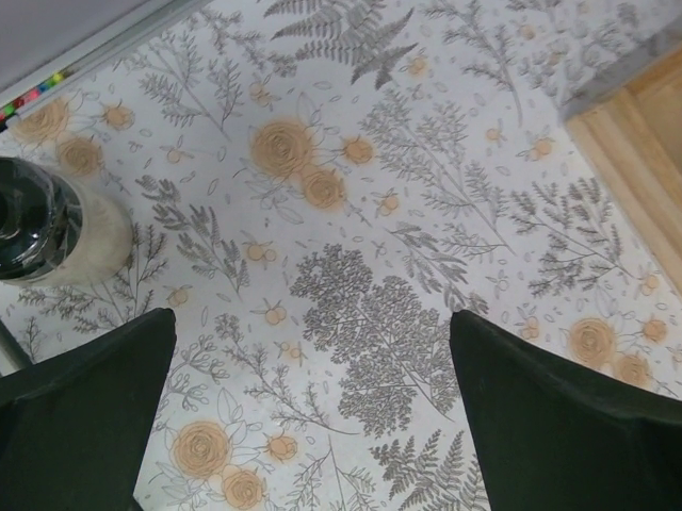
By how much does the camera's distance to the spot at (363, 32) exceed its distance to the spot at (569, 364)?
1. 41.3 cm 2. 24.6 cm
2
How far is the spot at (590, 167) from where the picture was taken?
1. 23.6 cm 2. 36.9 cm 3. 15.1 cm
2
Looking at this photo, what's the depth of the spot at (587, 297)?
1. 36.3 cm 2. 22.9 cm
1
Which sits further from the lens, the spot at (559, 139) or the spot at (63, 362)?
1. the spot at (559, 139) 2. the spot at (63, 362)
1
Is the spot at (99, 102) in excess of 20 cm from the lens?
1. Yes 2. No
1
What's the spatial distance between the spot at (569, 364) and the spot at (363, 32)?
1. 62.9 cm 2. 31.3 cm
2
